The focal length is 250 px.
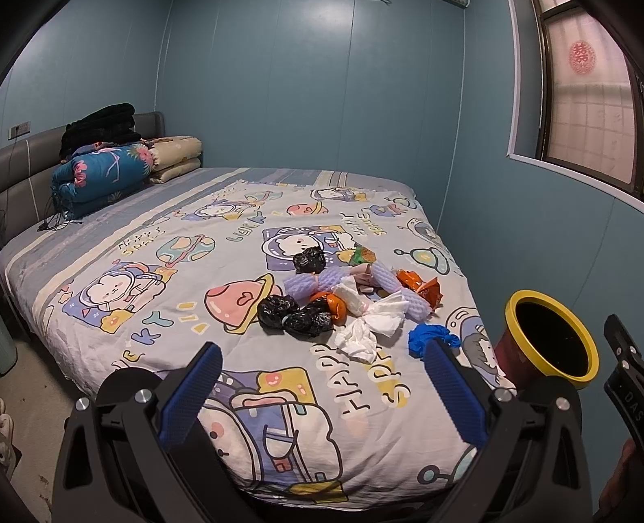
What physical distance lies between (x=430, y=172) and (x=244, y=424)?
1.921 metres

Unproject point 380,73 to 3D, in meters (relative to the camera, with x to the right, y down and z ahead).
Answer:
(0.422, -1.372, 1.402)

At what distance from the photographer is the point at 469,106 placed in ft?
4.043

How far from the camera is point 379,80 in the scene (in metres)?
1.432

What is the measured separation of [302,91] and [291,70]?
0.702 ft

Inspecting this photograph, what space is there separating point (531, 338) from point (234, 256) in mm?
783

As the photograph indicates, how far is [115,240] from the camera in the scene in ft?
2.136

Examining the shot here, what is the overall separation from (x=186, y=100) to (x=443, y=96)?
84.26 inches

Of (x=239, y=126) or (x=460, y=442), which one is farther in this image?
(x=239, y=126)

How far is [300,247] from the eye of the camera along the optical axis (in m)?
0.677

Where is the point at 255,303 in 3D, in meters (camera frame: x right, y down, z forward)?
(-0.124, 0.078, 0.454)

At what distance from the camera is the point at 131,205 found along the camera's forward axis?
3.263ft

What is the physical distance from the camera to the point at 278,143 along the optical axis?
1.794 m

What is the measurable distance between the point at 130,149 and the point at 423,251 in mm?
1628

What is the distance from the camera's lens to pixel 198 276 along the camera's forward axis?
515 mm

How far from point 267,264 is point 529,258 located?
2.947ft

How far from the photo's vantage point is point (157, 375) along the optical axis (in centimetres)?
27.0

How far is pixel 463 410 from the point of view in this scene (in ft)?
0.228

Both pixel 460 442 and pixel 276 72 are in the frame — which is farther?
pixel 276 72

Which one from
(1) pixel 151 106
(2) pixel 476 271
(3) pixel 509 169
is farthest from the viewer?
(1) pixel 151 106

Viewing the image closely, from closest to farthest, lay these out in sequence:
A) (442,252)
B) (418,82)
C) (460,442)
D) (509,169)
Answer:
(460,442) → (442,252) → (509,169) → (418,82)

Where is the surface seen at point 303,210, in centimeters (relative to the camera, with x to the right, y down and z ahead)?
(-7.1, -19.4, 93.7)

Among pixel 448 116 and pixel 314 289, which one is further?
pixel 448 116
